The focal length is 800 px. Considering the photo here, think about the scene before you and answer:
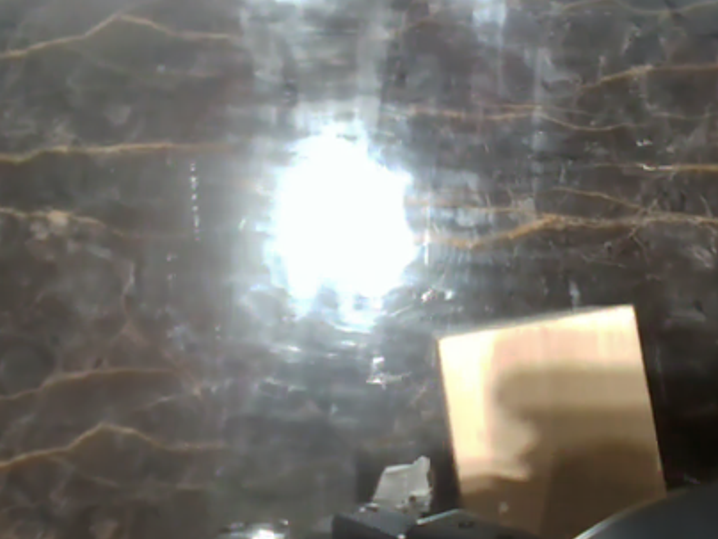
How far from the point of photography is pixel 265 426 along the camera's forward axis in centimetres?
29.2

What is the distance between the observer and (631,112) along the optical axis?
0.286 m

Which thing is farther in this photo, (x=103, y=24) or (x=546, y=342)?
(x=103, y=24)

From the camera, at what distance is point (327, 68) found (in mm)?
297

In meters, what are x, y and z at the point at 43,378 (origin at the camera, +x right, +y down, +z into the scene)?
(-0.111, 0.039, 0.300)

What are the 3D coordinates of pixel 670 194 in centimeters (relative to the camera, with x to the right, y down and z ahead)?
(11.3, -2.7, 28.2)

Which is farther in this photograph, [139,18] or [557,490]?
[139,18]

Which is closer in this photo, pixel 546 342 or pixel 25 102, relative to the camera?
pixel 546 342

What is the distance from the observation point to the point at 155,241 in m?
0.299

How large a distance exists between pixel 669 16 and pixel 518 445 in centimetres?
16.9

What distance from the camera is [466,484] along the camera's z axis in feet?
0.749

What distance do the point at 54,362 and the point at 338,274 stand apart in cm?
10.5

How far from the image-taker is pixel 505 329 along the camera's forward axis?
0.755 ft

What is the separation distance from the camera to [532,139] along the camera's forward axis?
0.947ft

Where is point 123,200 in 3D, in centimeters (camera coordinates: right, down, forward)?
(-8.4, -2.5, 30.1)

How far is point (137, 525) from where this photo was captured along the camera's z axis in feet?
0.963

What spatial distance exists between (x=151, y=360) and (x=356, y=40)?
0.449ft

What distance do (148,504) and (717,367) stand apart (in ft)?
0.683

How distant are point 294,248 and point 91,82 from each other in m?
0.095

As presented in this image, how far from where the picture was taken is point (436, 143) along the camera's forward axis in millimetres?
292

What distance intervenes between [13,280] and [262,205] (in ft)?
0.303
